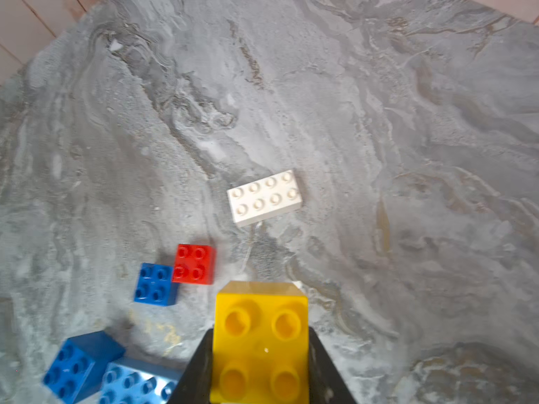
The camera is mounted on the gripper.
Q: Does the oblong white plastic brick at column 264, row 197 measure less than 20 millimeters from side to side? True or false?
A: False
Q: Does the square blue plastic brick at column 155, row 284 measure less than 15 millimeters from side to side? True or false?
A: False
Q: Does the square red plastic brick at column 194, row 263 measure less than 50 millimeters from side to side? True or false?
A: True
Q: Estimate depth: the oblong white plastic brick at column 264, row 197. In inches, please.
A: 8.6
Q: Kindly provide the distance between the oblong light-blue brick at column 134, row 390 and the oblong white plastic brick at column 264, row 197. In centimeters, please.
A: 18.6
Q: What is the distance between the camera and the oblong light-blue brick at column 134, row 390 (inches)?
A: 7.7
